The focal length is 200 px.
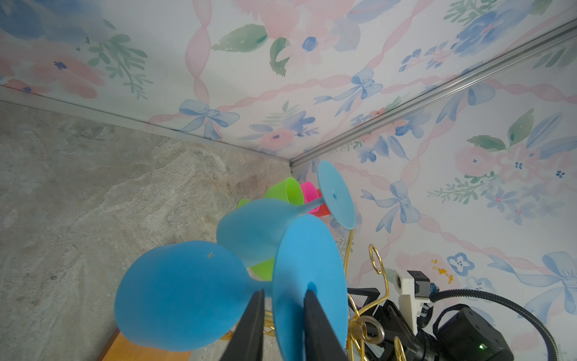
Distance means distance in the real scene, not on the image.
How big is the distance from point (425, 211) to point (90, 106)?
89.8 cm

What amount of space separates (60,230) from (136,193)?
10.6 cm

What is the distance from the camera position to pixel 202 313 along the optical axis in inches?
5.20

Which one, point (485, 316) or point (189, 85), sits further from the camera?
point (485, 316)

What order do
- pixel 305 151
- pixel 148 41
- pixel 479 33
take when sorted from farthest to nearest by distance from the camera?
pixel 305 151 > pixel 479 33 > pixel 148 41

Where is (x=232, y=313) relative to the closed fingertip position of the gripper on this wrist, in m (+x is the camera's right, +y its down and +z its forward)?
(-0.033, 0.028, 0.039)

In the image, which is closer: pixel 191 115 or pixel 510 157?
pixel 191 115

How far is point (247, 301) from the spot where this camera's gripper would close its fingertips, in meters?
0.050

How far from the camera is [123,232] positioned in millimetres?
331

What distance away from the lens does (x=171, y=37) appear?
292 mm

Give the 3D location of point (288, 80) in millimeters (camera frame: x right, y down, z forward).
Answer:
(10, -216, 447)

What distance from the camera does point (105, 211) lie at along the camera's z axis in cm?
32.0

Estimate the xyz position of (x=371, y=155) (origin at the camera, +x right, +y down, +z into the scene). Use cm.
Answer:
(33.8, -10.9, 77.5)

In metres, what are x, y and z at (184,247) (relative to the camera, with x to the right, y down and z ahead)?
(-0.079, 0.046, 0.161)

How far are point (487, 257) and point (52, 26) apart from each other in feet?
3.298

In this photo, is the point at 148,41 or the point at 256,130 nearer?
the point at 148,41

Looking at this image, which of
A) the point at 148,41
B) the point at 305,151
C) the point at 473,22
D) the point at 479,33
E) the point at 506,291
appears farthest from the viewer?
the point at 305,151

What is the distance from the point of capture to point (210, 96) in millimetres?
423

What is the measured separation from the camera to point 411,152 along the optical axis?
705mm

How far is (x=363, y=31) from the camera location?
37.8cm

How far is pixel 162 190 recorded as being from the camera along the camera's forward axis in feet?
1.316

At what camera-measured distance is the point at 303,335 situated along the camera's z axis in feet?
0.280

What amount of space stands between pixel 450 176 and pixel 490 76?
291 millimetres

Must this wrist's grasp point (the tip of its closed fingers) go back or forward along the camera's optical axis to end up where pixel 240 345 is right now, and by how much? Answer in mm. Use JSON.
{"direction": "back", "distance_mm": 31}

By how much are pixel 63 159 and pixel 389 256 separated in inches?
34.35

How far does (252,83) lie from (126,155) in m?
0.272

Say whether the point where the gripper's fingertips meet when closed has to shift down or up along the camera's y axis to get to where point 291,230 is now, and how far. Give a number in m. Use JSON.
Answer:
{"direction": "up", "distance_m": 0.030}
